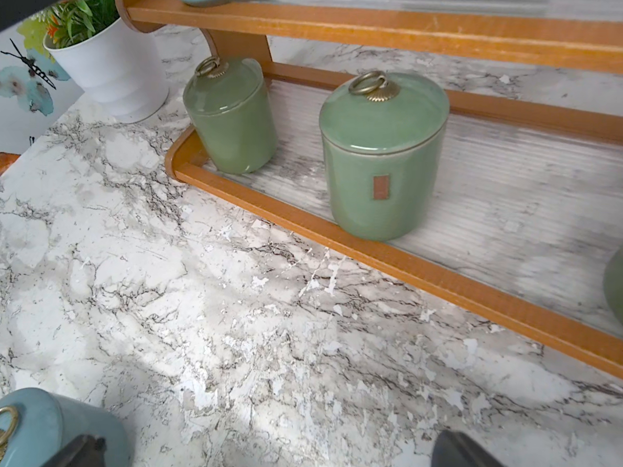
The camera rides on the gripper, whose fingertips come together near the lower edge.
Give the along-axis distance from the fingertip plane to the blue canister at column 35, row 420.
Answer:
8.1 centimetres
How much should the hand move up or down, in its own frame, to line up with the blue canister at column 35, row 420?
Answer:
down by 8.5 centimetres
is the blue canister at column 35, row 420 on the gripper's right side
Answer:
no
